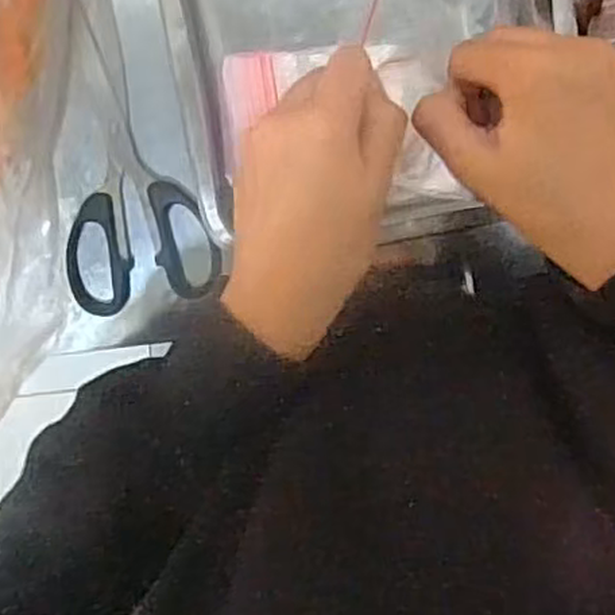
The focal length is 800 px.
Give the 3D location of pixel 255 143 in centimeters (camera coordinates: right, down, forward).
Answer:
(-2.0, -6.4, 30.3)

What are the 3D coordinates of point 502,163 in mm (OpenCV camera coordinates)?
(72, -54, 293)

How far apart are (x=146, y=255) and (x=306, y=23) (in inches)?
6.46

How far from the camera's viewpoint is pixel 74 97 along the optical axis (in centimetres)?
44.6

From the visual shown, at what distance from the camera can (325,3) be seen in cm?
44.3

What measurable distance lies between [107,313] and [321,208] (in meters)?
0.21

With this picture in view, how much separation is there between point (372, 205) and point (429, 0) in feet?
0.62

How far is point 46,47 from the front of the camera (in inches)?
16.36

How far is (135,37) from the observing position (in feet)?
1.48

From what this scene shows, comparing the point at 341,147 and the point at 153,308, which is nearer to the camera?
the point at 341,147

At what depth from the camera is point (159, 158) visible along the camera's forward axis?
1.505 ft

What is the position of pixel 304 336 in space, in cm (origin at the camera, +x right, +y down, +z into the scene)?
(-0.2, 1.1, 31.4)

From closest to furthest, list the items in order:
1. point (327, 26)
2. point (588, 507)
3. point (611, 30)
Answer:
1. point (588, 507)
2. point (611, 30)
3. point (327, 26)

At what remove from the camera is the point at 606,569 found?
34.6cm

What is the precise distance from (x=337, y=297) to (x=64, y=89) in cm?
23.1

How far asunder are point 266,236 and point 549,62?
0.12m

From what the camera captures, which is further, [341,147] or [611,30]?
[611,30]

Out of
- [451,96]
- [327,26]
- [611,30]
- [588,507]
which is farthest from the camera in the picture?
[327,26]

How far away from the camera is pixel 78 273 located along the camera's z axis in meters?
0.47

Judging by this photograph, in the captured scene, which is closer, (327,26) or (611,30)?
(611,30)

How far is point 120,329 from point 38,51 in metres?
0.16

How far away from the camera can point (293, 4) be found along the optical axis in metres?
0.44

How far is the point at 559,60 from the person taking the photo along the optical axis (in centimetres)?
28.3
